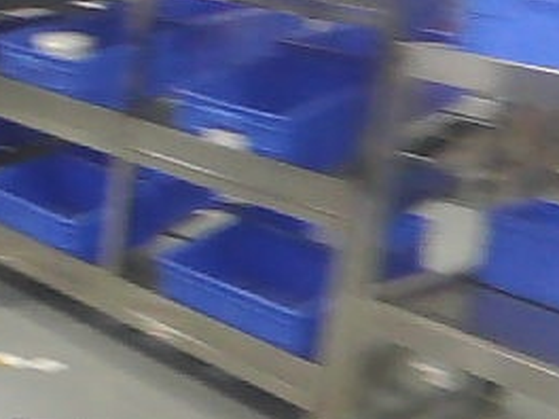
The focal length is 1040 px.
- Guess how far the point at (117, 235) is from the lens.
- It's roughly 252.6 centimeters from the lens.
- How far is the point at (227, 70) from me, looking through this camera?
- About 257.2 centimeters from the camera.
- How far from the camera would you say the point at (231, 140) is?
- It's roughly 234.0 centimeters from the lens.
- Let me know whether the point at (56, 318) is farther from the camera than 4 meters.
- No
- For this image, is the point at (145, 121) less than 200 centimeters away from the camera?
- No
